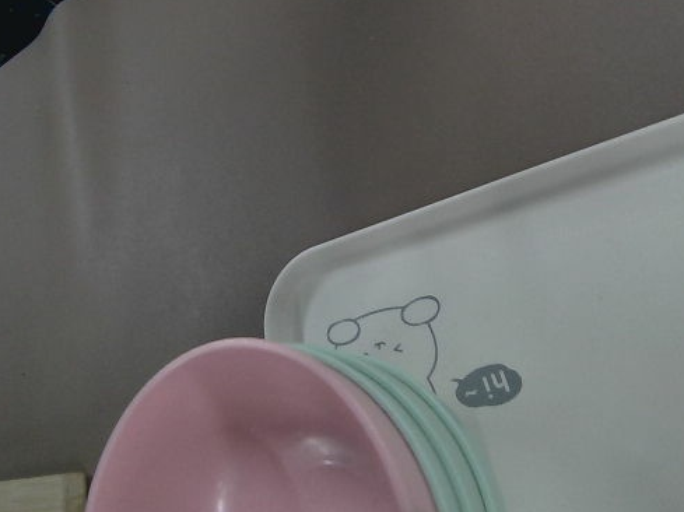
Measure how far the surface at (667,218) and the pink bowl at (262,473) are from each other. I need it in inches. 7.3
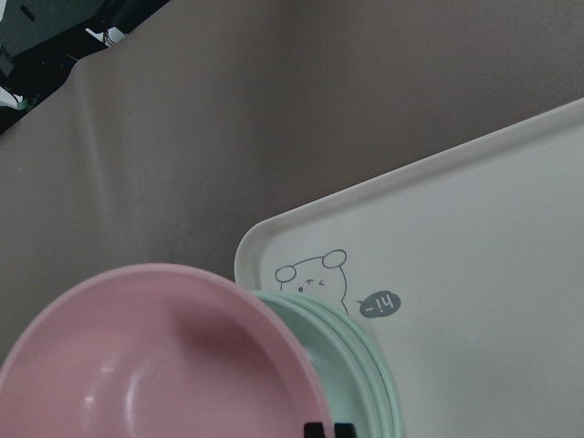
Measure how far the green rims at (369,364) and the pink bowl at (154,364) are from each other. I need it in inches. 4.0
